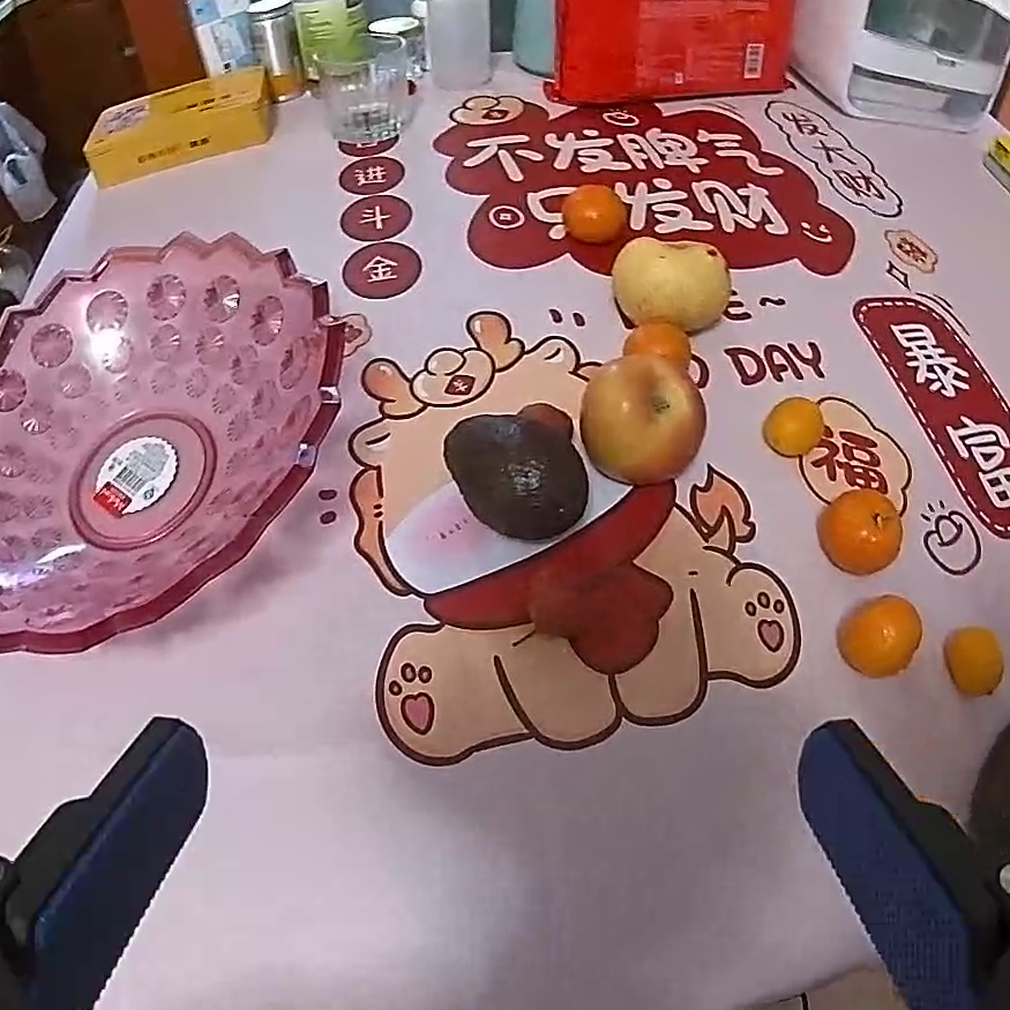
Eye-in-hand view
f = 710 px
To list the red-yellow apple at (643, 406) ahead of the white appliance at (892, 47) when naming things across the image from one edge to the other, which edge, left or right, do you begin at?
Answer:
Left.
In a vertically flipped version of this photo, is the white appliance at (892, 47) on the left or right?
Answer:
Right.
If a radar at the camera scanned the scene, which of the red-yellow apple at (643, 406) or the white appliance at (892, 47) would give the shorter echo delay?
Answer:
The red-yellow apple.
